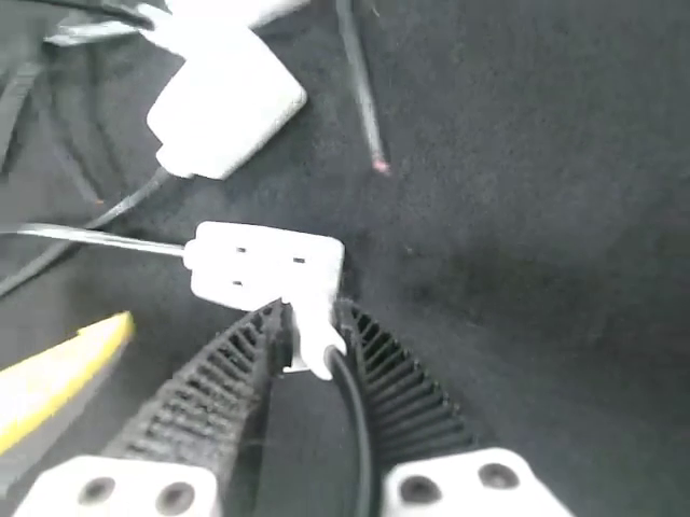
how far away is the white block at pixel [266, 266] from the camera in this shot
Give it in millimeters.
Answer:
158 millimeters
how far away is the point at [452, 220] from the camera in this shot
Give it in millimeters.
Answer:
170 millimeters
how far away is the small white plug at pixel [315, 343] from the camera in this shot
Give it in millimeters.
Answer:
120 millimeters
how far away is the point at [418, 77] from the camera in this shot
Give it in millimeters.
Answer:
172 millimeters
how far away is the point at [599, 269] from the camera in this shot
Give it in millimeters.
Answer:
158 millimeters
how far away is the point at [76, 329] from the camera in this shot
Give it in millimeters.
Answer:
217 millimeters
